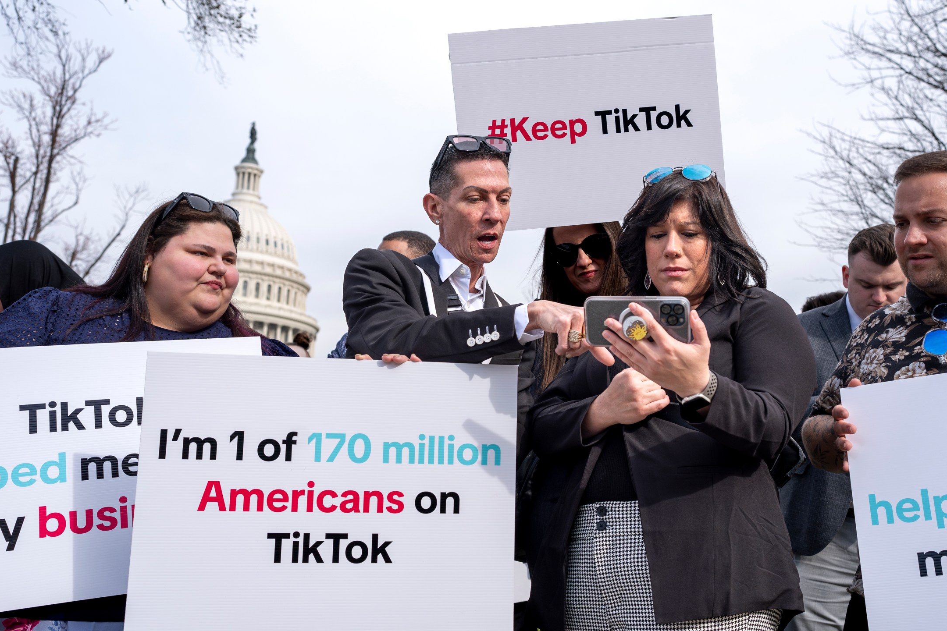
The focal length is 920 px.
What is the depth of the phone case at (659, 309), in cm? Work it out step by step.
Opposite edges: (585, 322), (689, 317)
Physical size ~ 28.5 cm
Size in pixels = sqrt((689 - 585)**2 + (322 - 317)**2) = 104 px
Depth = focal length * physical size / size in pixels = 920 * 28.5 / 104 = 252.1 cm
